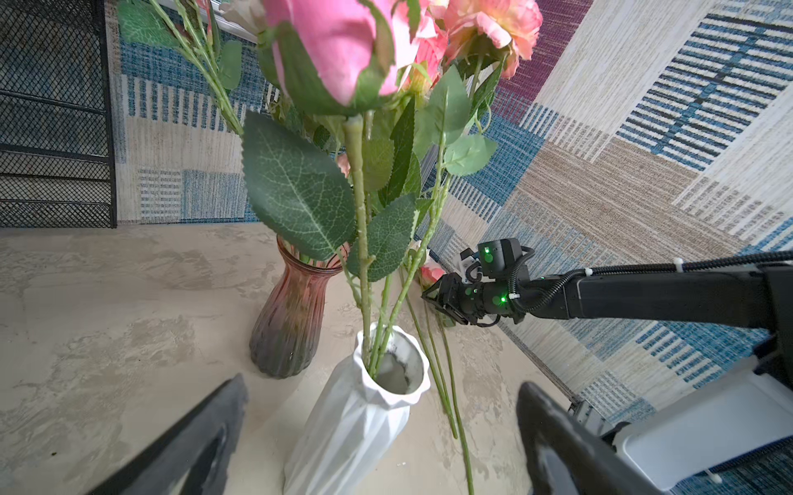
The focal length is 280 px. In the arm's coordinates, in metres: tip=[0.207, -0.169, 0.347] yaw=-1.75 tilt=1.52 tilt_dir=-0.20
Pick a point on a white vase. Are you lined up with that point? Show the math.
White vase: pixel (356, 421)
Going straight down, the gripper lands: below the image
Gap right in the image ≈ 0.038 m
Gap up in the image ≈ 0.071 m
Image right, in the arm's axes = (cos(yaw), sin(yaw)) = (cos(-1.75), sin(-1.75)) = (-0.178, -0.984)
Image up, in the arm's axes = (-sin(yaw), cos(yaw)) = (0.984, -0.178)
Move = gap right · image right + gap up · image up = 0.038 · (-0.178, -0.984) + 0.071 · (0.984, -0.178) = (0.063, -0.050) m
Goal = tip + move = (0.207, -0.169) + (0.063, -0.050) = (0.270, -0.219) m
Distance to move = √(0.063² + (-0.050)²) = 0.080 m
Lined up (within 0.02 m)? 0.080 ≥ 0.02, so no
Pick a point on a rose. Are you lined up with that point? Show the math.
Rose: pixel (508, 21)
Going straight down, the gripper lands: below the image
Gap right in the image ≈ 0.036 m
Gap up in the image ≈ 0.165 m
Image right, in the arm's axes = (cos(yaw), sin(yaw)) = (cos(-1.75), sin(-1.75)) = (-0.178, -0.984)
Image up, in the arm's axes = (-sin(yaw), cos(yaw)) = (0.984, -0.178)
Move = gap right · image right + gap up · image up = 0.036 · (-0.178, -0.984) + 0.165 · (0.984, -0.178) = (0.156, -0.065) m
Goal = tip + move = (0.207, -0.169) + (0.156, -0.065) = (0.363, -0.234) m
Distance to move = √(0.156² + (-0.065)²) = 0.169 m
Lined up (within 0.02 m)? 0.169 ≥ 0.02, so no
